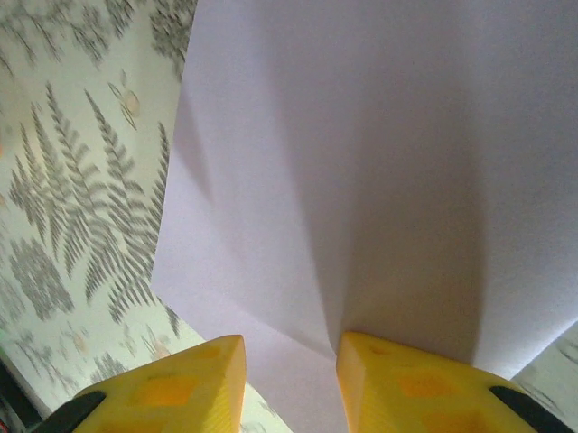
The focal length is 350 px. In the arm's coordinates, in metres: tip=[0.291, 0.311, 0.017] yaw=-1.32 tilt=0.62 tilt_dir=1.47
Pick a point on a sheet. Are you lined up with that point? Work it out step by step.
Sheet: at (361, 162)
Going straight down, the gripper lands at: (306, 340)
Gap right in the image: about 0.015 m
Gap up in the image: about 0.050 m
Image right, in the arm's axes = (cos(yaw), sin(yaw)) = (cos(-1.32), sin(-1.32)) = (0.248, -0.969)
Image up, in the arm's axes = (-sin(yaw), cos(yaw)) = (0.969, 0.248)
Move = gap right * image right + gap up * image up = 0.015 * (0.248, -0.969) + 0.050 * (0.969, 0.248) = (0.052, -0.002) m
New position = tip + move = (0.291, 0.311) + (0.052, -0.002) = (0.343, 0.309) m
Distance to move = sqrt(0.052^2 + (-0.002)^2) = 0.052 m
Lined up (within 0.02 m)? 0.052 >= 0.02, so no
